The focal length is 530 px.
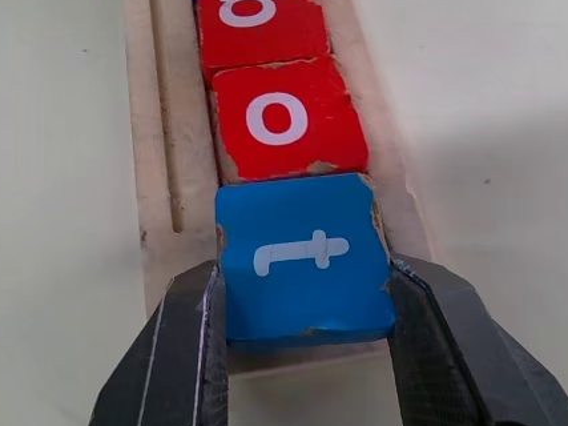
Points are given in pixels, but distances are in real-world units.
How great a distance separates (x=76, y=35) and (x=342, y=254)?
0.101 m

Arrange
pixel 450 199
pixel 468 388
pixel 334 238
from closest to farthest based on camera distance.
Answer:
1. pixel 468 388
2. pixel 334 238
3. pixel 450 199

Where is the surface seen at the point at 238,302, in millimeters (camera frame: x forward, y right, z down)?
(92, -8, 16)

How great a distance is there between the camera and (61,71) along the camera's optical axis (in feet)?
0.455

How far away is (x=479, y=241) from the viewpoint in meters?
0.119

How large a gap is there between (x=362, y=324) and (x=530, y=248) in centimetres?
5.2

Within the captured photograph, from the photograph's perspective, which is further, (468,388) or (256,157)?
(256,157)

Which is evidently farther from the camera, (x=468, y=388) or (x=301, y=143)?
(x=301, y=143)

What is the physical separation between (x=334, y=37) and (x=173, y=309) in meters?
0.091

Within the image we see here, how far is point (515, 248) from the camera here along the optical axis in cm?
11.9

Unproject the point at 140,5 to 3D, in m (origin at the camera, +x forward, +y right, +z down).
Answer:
(0.144, -0.039, -0.057)

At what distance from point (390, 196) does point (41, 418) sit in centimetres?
8.8

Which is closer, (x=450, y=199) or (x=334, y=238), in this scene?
(x=334, y=238)

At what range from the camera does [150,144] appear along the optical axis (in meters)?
0.125

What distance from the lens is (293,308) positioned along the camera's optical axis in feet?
0.298

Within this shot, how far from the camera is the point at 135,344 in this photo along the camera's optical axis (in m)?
0.068

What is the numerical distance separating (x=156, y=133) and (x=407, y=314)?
0.244 ft

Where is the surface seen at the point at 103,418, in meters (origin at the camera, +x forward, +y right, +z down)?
(0.059, -0.021, 0.024)

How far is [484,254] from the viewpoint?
11.8cm

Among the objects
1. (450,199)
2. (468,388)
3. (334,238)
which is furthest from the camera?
(450,199)

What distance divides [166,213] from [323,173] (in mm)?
36

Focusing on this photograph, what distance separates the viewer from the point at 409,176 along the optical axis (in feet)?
0.410

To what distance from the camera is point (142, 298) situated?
0.112 metres
